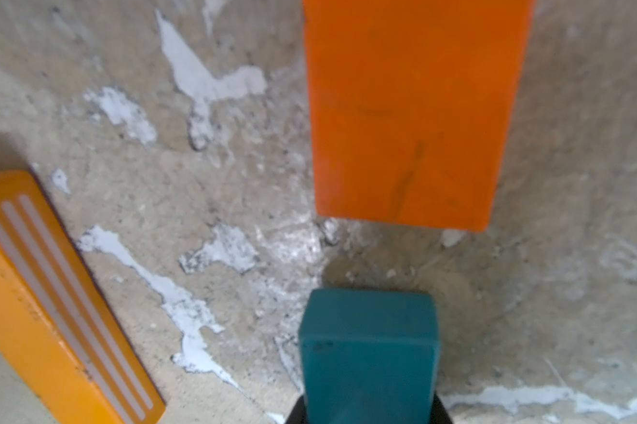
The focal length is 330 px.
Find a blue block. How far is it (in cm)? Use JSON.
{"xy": [369, 335], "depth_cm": 6.7}
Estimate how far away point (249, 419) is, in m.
0.115
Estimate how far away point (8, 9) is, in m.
0.063
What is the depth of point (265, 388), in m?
0.105
